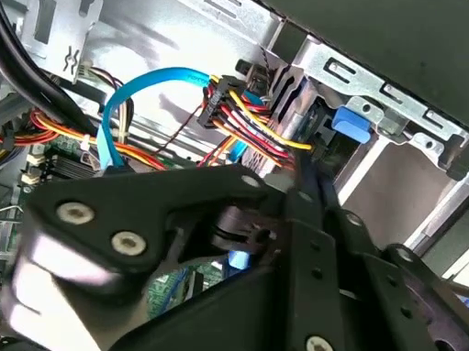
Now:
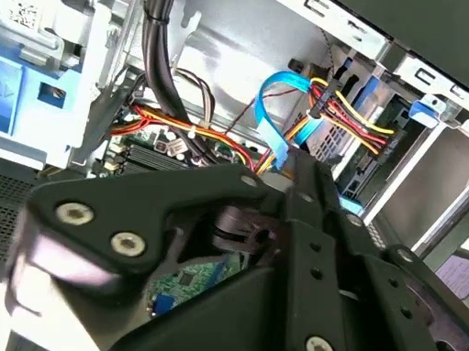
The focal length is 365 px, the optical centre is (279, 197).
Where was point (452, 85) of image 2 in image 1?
[382, 84]
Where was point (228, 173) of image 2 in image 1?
on the gripper
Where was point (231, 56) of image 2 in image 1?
[167, 56]
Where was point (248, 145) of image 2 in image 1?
[194, 159]
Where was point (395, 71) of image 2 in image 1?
[294, 63]
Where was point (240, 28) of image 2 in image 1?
[174, 23]
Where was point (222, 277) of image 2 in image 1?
[169, 307]
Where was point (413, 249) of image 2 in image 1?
hidden
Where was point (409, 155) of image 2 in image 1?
[345, 178]
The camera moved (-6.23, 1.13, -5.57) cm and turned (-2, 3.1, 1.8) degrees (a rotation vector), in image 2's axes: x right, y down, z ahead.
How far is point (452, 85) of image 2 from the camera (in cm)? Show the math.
Match in image 1: (382, 84)
Lens distortion: small
Corrected for the turn = (382, 84) rotated by (2, -3.1, -1.8) degrees = (358, 69)
Shift in x = 358 - 452 = -94 px
Pixels from centre = 358 - 279 = 79 px
Depth = (focal length * move right - pixels from centre * move ahead) / shift = (365 * (-6.23) - 79 * (-5.57)) / (-94) = (-2273.95 - (-440.03)) / (-94) = -1833.92 / (-94) = 19.5 cm
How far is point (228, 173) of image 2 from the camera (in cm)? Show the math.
Match in image 1: it moves with the camera, so can't triangulate
Depth by eye ~ 11.0 cm
